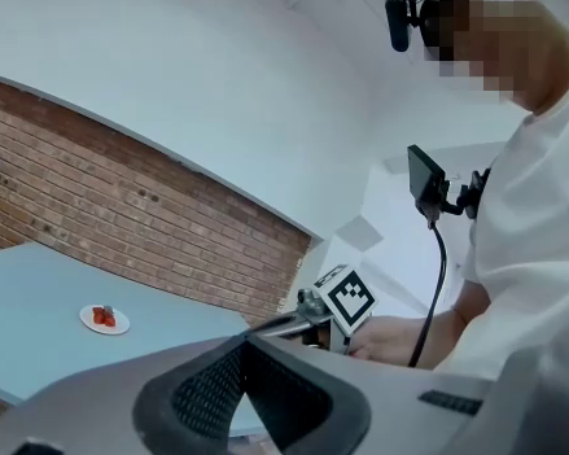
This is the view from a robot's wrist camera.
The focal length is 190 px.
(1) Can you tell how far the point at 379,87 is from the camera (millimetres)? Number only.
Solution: 1670
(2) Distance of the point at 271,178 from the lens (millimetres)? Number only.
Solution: 1070
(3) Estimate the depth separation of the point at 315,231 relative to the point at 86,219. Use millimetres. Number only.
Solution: 657
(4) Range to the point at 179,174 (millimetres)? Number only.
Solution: 900
